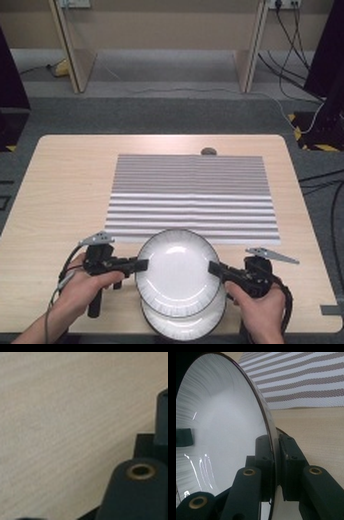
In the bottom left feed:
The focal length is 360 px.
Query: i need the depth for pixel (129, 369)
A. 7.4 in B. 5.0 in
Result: A
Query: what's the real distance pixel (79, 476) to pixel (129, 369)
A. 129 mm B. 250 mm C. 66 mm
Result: C
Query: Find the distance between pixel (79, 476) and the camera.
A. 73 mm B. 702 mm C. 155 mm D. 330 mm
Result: C
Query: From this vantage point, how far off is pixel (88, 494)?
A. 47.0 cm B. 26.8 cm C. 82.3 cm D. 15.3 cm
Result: D
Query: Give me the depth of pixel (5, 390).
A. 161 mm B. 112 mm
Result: A
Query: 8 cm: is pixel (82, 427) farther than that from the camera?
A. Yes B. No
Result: A
